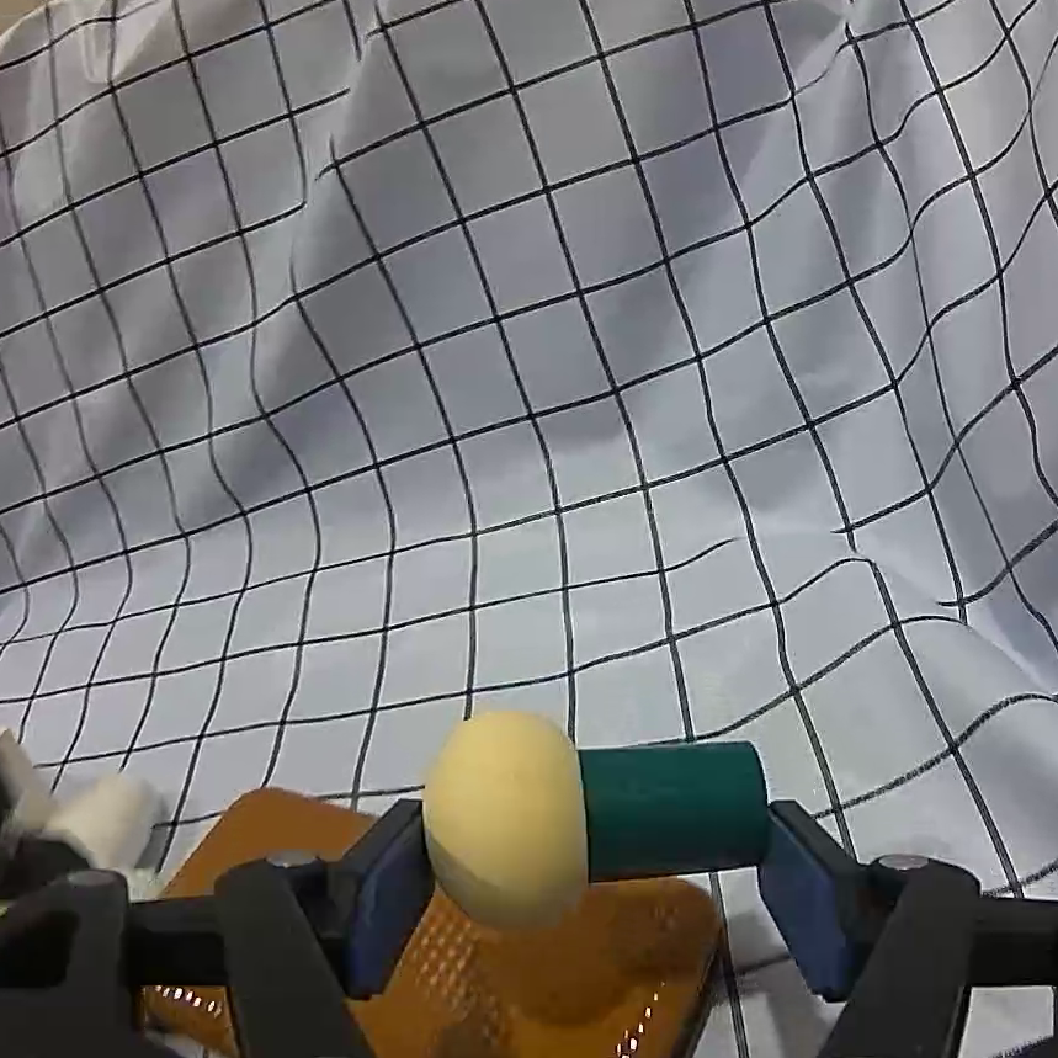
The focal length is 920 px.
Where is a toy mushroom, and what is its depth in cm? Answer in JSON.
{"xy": [580, 833], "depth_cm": 12.3}
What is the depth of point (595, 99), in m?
0.29
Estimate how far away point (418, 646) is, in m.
0.33
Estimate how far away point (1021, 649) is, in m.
0.25
